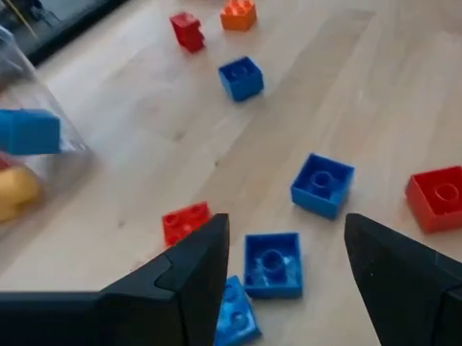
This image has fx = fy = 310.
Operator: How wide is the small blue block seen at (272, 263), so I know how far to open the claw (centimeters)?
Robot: 3.2cm.
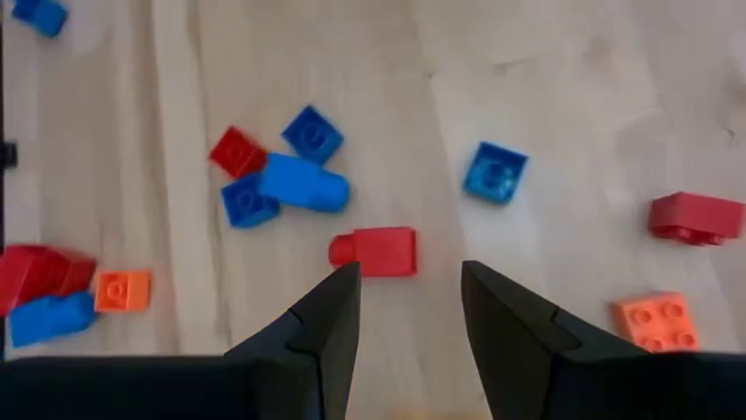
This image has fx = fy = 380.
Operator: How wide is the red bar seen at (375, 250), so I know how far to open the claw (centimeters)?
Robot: 3.1cm.
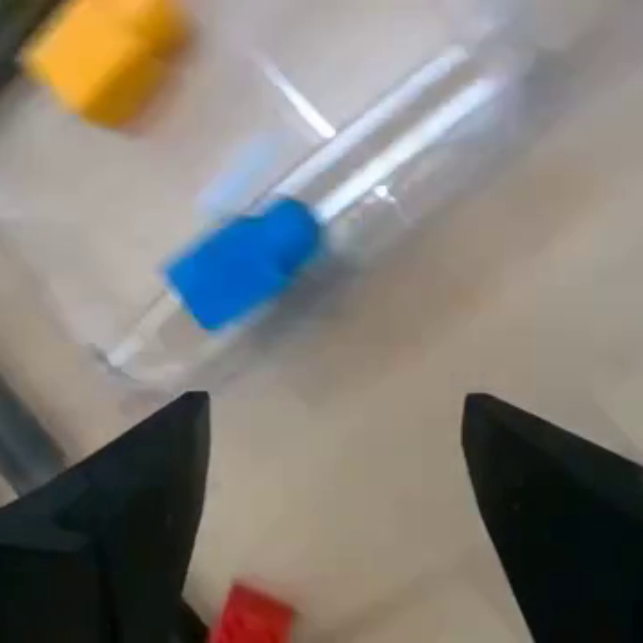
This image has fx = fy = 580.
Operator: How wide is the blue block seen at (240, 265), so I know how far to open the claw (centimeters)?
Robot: 3.4cm.
